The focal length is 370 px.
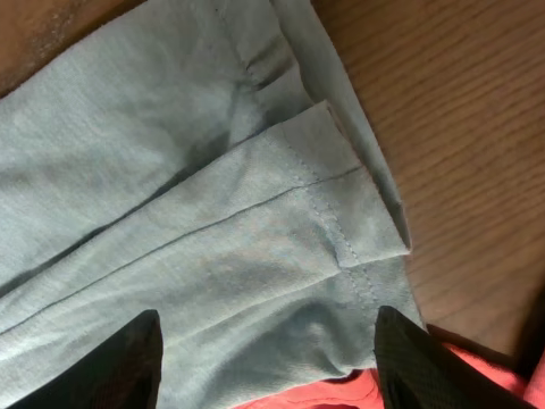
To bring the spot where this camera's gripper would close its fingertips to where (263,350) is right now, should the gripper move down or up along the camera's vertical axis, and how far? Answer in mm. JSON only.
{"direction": "down", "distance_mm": 27}

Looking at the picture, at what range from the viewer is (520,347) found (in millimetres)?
176

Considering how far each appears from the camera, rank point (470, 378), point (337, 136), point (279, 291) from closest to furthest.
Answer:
point (470, 378)
point (337, 136)
point (279, 291)

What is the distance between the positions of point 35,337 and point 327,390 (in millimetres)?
132

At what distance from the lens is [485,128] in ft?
0.444

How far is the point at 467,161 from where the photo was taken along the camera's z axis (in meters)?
0.140

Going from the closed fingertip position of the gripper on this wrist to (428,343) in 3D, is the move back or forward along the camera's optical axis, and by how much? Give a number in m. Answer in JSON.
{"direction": "back", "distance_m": 0.022}

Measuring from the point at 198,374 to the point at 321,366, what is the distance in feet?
0.206

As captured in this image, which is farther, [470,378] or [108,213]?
[108,213]

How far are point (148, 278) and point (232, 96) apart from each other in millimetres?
80

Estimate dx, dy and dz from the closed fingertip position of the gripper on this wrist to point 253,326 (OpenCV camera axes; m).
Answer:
(-0.006, 0.017, 0.060)

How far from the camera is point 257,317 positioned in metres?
0.153

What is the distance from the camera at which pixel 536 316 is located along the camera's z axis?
169 mm

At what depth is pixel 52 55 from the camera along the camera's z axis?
0.394 ft

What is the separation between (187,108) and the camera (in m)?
0.128

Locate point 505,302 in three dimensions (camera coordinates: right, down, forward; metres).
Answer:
(0.104, 0.044, 0.166)

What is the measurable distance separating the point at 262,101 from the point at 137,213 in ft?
0.209

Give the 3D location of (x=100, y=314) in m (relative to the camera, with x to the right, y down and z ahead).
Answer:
(-0.076, 0.048, 0.160)

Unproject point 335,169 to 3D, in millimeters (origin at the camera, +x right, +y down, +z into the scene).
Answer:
(22, -12, 127)

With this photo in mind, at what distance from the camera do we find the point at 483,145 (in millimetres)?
138

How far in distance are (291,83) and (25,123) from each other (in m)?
0.094

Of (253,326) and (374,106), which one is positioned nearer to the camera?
(374,106)

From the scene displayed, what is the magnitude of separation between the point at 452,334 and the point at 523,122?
0.321 ft

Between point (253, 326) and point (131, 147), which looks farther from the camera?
point (253, 326)

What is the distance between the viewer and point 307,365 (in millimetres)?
146

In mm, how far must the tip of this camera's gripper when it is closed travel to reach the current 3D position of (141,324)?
31

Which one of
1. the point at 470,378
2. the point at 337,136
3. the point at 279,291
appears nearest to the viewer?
the point at 470,378
